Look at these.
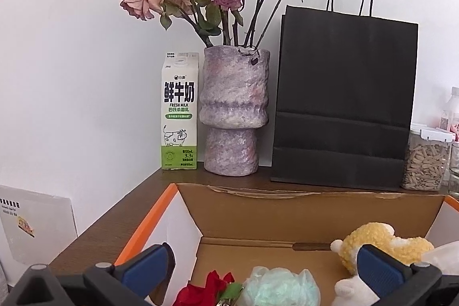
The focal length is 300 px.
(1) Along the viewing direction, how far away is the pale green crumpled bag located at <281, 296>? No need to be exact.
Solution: 18 cm
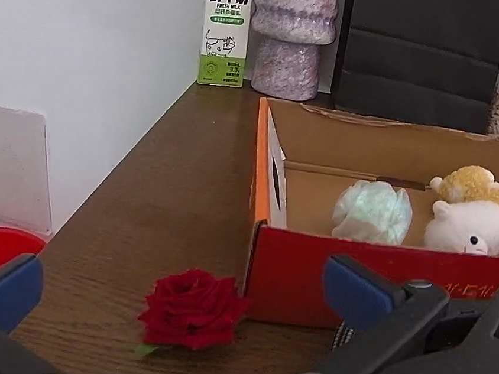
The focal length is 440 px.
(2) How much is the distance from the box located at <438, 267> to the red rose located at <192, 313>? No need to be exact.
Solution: 14 cm
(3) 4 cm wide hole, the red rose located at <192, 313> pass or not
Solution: no
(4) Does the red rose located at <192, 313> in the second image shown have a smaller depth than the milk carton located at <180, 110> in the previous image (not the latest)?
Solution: yes
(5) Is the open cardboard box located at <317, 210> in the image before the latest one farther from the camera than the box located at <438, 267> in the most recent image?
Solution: yes
